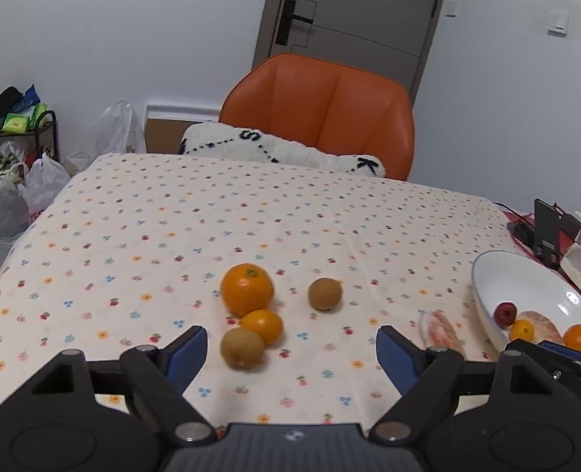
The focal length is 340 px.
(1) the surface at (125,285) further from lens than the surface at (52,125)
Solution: no
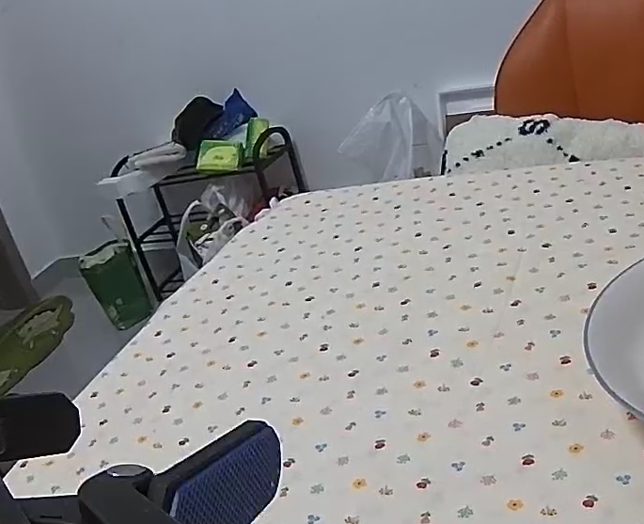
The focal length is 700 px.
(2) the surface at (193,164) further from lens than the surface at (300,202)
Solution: yes
